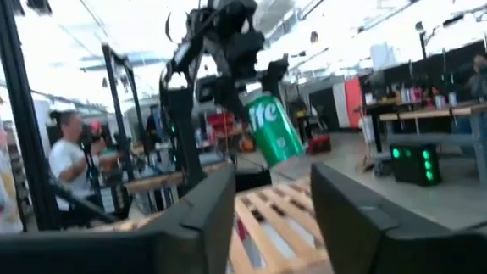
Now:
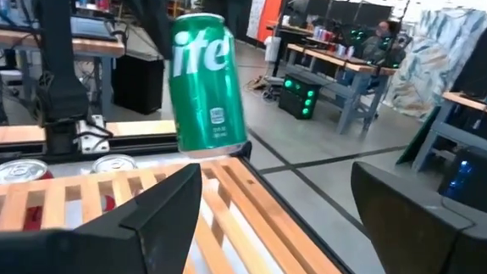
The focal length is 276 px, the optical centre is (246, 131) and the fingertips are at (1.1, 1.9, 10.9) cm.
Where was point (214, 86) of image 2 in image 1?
[277, 128]
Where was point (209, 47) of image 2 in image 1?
[266, 109]
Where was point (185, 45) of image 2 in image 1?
[254, 114]
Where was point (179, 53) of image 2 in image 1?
[252, 119]
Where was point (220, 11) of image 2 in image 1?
[268, 88]
